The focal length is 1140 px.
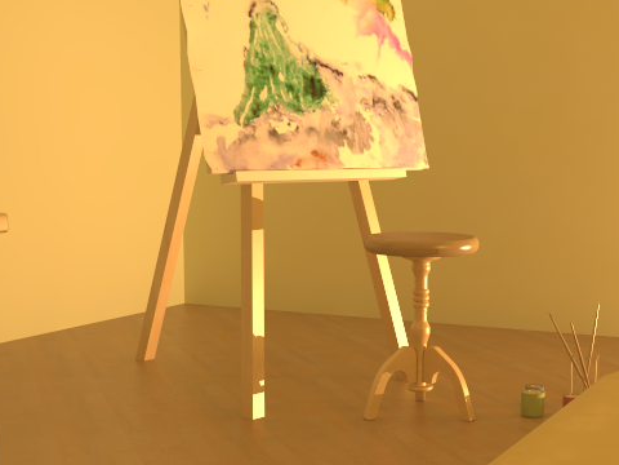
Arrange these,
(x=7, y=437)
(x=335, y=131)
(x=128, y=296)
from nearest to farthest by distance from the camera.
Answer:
1. (x=7, y=437)
2. (x=335, y=131)
3. (x=128, y=296)

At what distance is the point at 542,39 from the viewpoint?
494 cm

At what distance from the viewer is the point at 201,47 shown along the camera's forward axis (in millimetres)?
3444

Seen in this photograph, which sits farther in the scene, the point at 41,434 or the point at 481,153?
the point at 481,153

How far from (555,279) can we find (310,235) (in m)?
1.24

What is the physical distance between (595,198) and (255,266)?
1.94 m

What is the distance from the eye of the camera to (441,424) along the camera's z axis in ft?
11.0

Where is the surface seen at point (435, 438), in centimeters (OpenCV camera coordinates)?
(36, 58, 320)

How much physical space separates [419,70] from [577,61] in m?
0.73

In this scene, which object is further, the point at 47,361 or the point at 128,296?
the point at 128,296

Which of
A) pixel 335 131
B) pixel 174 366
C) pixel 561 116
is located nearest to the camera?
pixel 335 131

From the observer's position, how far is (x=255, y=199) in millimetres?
3577

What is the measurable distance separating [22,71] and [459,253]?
7.64ft

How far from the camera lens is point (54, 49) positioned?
503cm

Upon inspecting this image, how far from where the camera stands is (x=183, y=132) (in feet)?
19.2

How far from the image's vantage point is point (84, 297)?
17.2 ft

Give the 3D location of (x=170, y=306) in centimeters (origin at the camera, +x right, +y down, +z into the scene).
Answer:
(-69, 37, 581)

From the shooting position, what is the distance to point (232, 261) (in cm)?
577

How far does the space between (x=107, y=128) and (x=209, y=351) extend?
1332 millimetres

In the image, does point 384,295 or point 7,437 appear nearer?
point 7,437

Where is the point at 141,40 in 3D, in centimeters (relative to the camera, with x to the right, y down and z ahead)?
(-78, -90, 555)

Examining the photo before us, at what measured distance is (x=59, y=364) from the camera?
4.33 meters

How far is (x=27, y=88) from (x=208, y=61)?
168cm
